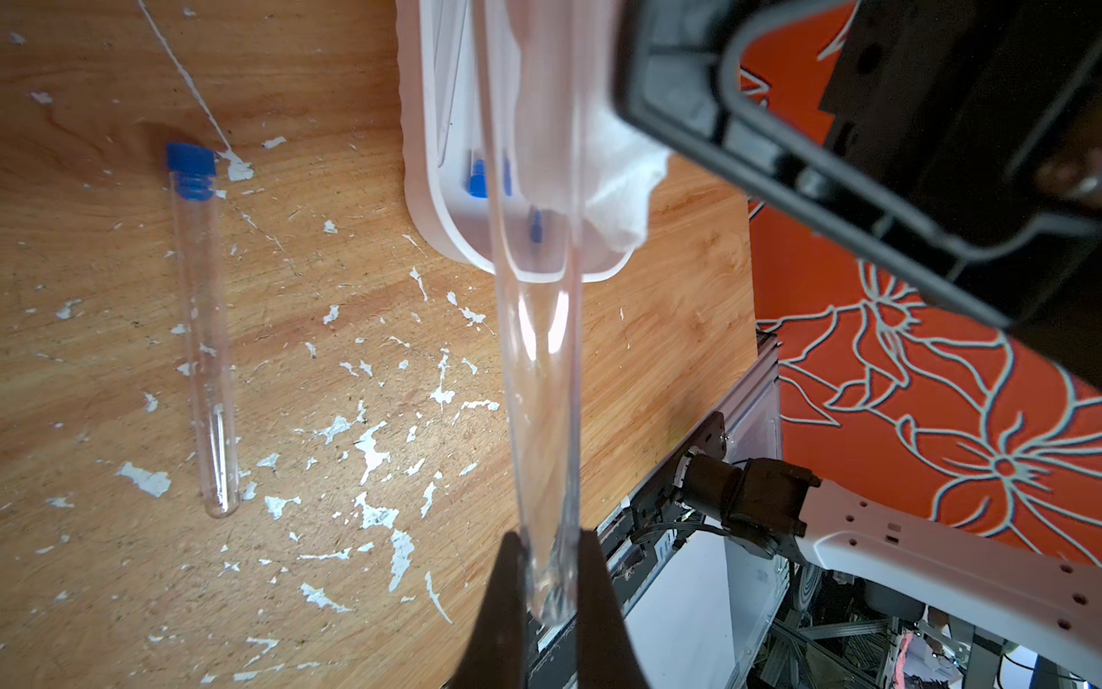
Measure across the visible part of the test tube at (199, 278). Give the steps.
Actual size: about 15.9 cm
Edge pixels: (189, 145), (218, 517)
Apparent size = sqrt((218 - 189)^2 + (517 - 145)^2) = 373 px
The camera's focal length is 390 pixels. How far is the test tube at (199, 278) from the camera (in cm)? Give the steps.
Distance from the camera = focal length * actual size / apparent size = 390 * 15.9 / 373 = 16.6 cm
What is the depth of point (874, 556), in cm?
33.6
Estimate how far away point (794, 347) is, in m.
0.651
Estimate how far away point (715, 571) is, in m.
0.590
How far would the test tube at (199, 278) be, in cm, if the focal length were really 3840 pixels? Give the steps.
Distance from the camera = focal length * actual size / apparent size = 3840 * 15.9 / 373 = 163.7 cm
